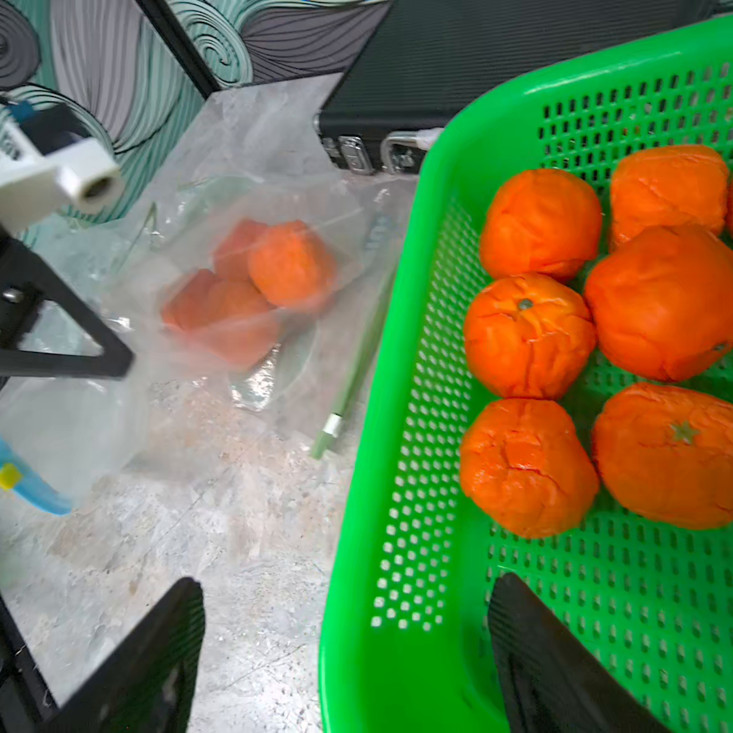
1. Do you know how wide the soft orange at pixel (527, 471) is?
5.9 centimeters
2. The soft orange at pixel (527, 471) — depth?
20.1 centimeters
